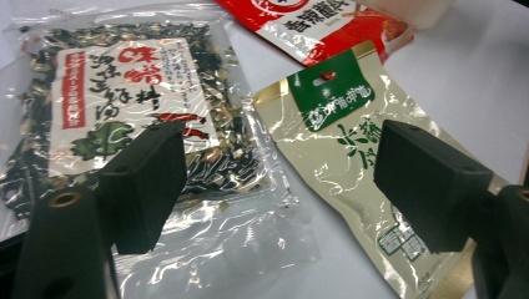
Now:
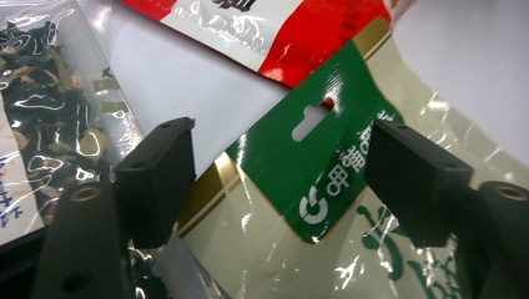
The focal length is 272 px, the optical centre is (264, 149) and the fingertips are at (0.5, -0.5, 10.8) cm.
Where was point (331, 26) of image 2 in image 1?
[346, 45]
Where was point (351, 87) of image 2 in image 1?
[346, 69]
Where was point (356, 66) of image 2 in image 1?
[350, 61]
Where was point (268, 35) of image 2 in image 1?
[310, 45]
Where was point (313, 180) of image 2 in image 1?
[318, 105]
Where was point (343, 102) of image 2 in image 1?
[341, 75]
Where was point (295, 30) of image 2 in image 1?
[326, 44]
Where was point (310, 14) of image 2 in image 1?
[336, 38]
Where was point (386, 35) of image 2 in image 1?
[372, 50]
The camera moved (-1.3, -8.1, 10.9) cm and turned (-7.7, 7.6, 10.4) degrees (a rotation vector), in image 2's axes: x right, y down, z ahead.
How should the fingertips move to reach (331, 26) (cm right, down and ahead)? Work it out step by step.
Same point in image 1: (346, 45)
Lens distortion: small
Corrected for the turn = (346, 45) rotated by (7.7, -7.6, -10.4) degrees = (288, -6)
Disparity in x = 288 − 331 = -43 px
Pixels from centre = 288 − 264 = 24 px
Depth = (focal length × move right − pixels from centre × move ahead) / disparity = (272 × (-1.3) − 24 × 10.9) / (-43) = (-353.6 − 261.6) / (-43) = -615.2 / (-43) = 14.3 cm
Right of the camera = (x − centre x) × depth / focal length = (331 − 264) × 14.3 / 272 = 3.5 cm
Down from the camera = (y − centre y) × depth / focal length = (26 − 149) × 14.3 / 272 = -6.5 cm
Offset = (right, down, depth) − fingertips = (3.5, -6.5, 14.3) − (0.5, -0.5, 10.8) = (3.0, -6.0, 3.5) cm
If I closed now, would that point be between the fingertips? no
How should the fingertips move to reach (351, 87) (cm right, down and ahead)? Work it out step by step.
Same point in image 1: (346, 69)
Lens distortion: small
Corrected for the turn = (346, 69) rotated by (7.7, -7.6, -10.4) degrees = (292, 20)
Disparity in y = 20 − 87 = -67 px
Pixels from centre = 20 − 149 = -129 px
Depth = (focal length × move down − pixels from centre × move ahead) / disparity = (272 × (-8.1) − (-129) × 10.9) / (-67) = (-2203.2 − (-1406.1)) / (-67) = -797.1 / (-67) = 11.9 cm
Right of the camera = (x − centre x) × depth / focal length = (351 − 264) × 11.9 / 272 = 3.8 cm
Down from the camera = (y − centre y) × depth / focal length = (87 − 149) × 11.9 / 272 = -2.7 cm
Offset = (right, down, depth) − fingertips = (3.8, -2.7, 11.9) − (0.5, -0.5, 10.8) = (3.3, -2.2, 1.1) cm
If I closed now, would that point be between the fingertips? no
